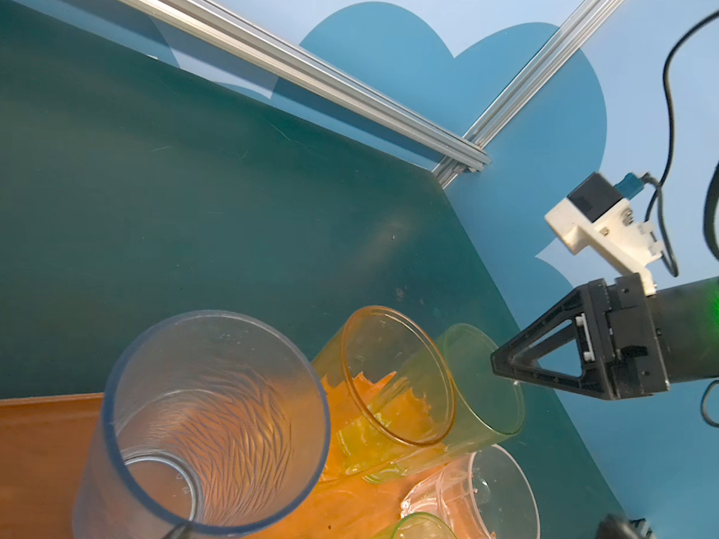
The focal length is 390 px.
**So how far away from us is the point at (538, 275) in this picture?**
0.720 m

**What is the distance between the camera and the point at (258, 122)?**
0.525 m

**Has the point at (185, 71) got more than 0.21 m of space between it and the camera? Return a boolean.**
True

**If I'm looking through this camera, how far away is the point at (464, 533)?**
0.265 m

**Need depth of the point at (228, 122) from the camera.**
0.489 m

